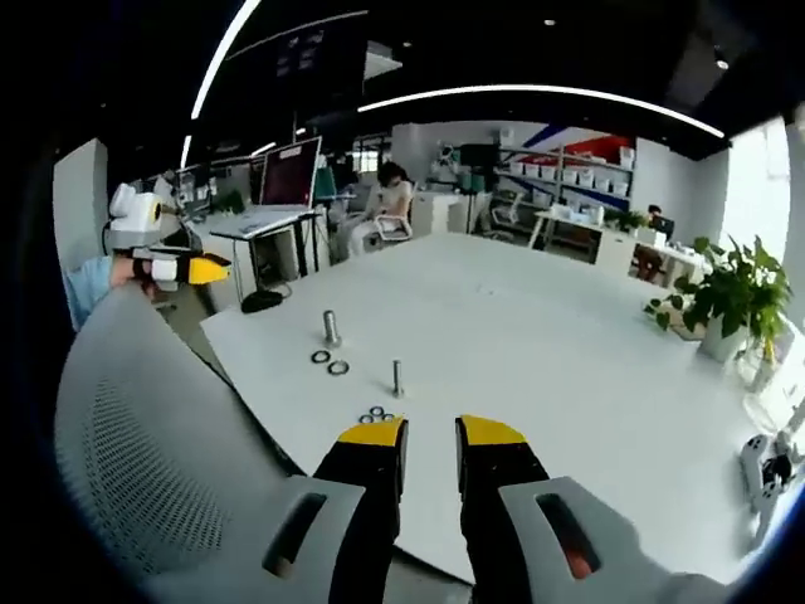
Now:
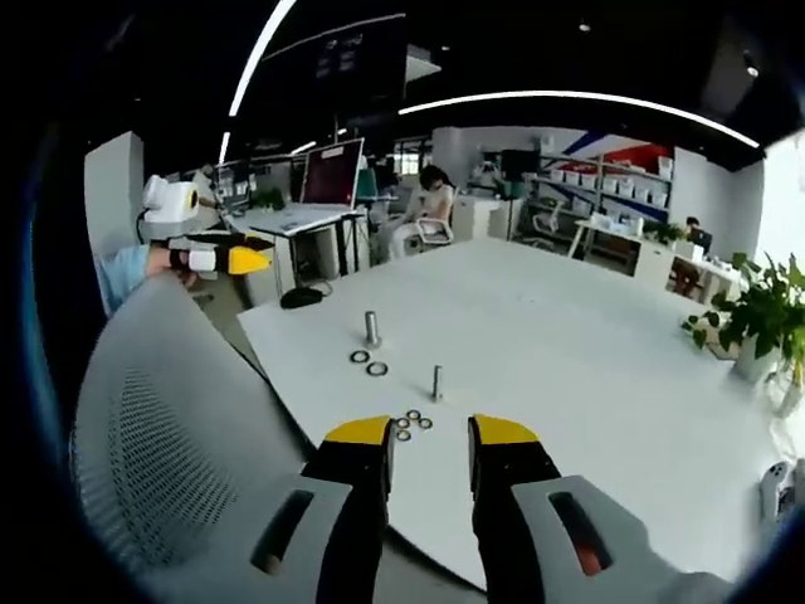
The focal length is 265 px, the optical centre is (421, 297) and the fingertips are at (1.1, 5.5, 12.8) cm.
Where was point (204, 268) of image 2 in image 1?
[166, 278]
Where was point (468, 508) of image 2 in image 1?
[456, 509]
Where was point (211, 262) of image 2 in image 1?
[173, 271]
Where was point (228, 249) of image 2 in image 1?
[188, 259]
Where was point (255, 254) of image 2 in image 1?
[214, 265]
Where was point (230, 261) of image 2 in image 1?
[191, 270]
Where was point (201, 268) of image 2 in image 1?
[163, 278]
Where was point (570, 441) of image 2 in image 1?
[540, 429]
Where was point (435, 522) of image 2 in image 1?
[422, 522]
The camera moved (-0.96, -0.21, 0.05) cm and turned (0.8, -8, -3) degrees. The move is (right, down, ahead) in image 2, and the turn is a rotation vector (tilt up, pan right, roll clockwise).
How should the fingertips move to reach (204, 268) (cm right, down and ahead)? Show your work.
In image 1: (166, 278)
Lens distortion: too large to triangulate
Depth ≈ 20.6 cm
Right of the camera ≈ -22.7 cm
Down from the camera ≈ -3.0 cm
Offset = (right, down, depth) - fingertips = (-22.7, -3.0, 20.6) - (1.1, 5.5, 12.8) = (-23.8, -8.5, 7.8) cm
Between the fingers? no
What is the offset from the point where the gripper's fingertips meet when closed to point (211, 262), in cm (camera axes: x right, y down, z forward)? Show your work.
In image 1: (173, 271)
Lens distortion: too large to triangulate
Depth ≈ 21.1 cm
Right of the camera ≈ -21.9 cm
Down from the camera ≈ -3.7 cm
Offset = (right, down, depth) - fingertips = (-21.9, -3.7, 21.1) - (1.1, 5.5, 12.8) = (-23.0, -9.2, 8.3) cm
Between the fingers? no
